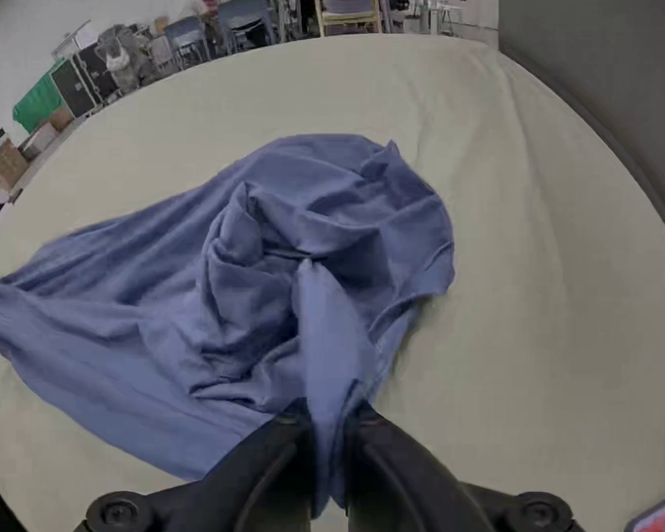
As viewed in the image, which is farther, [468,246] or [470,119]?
[470,119]

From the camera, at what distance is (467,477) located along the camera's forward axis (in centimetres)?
14.6

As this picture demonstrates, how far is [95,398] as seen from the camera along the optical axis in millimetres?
161

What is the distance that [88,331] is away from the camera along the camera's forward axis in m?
0.215

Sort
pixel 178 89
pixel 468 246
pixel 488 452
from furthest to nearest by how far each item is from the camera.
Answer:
1. pixel 178 89
2. pixel 468 246
3. pixel 488 452

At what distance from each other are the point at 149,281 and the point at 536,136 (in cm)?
58.6

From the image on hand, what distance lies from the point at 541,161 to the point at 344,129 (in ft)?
0.975

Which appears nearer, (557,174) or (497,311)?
(497,311)

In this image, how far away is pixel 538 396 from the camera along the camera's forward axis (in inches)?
6.59

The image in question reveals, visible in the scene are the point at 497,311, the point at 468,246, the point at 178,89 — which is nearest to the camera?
the point at 497,311

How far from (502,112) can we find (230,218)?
0.487m

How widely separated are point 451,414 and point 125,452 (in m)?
0.282

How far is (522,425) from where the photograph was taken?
15.8cm

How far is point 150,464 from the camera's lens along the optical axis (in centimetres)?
16.5

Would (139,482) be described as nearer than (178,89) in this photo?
Yes

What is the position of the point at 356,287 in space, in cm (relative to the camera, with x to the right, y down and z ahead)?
(2.0, 1.7, 23.1)

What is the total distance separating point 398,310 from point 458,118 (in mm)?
358

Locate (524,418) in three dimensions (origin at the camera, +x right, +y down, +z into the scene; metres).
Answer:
(0.148, 0.113, 0.161)

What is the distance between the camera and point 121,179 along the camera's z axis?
1.463ft

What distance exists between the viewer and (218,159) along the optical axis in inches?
15.82

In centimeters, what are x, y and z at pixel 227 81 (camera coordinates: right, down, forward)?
(-30.0, -54.0, 67.3)

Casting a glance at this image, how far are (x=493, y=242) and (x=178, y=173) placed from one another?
456mm

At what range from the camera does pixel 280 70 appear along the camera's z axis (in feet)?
2.114
